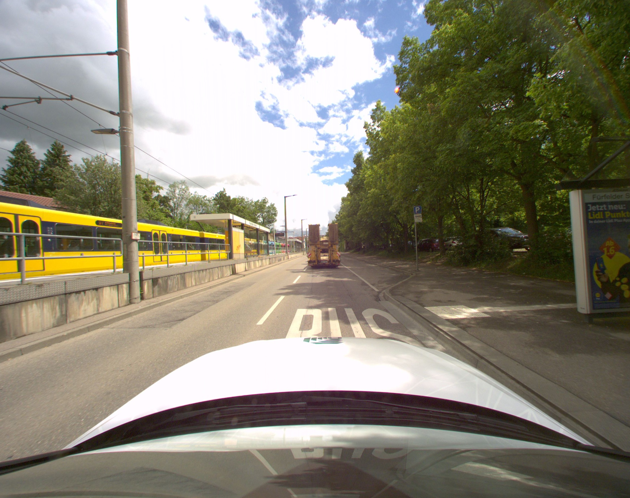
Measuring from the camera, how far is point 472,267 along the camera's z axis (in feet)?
41.6

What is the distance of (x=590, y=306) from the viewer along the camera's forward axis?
386 centimetres

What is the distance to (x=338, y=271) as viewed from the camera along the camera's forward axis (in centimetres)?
1560

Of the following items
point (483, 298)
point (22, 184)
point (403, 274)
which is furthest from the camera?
point (22, 184)

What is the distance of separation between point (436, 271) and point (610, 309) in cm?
900

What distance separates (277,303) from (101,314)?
13.5ft

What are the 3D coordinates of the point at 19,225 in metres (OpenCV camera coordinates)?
(-10.74, -0.79, 8.44)

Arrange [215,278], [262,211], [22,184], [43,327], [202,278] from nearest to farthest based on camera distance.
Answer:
1. [43,327]
2. [202,278]
3. [215,278]
4. [22,184]
5. [262,211]

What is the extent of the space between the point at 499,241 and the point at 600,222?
10635mm

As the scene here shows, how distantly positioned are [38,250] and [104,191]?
13955mm

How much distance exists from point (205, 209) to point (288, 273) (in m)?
52.1

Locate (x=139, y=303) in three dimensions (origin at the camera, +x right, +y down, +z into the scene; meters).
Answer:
(-5.04, 1.54, 6.59)

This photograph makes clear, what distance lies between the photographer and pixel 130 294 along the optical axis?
6.42 metres

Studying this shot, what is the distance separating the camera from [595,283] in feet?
12.8

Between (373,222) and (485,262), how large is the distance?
516 inches

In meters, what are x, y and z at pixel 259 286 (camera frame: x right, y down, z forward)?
(-2.54, 1.64, 10.01)

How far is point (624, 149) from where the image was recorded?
3.67 m

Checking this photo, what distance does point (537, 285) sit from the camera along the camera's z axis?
23.2ft

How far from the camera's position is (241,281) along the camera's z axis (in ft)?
38.4

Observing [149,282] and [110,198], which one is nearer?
[149,282]

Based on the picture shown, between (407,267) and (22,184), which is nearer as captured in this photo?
(407,267)

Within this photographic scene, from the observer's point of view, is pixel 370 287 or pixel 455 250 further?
pixel 455 250

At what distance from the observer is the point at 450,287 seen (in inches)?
305
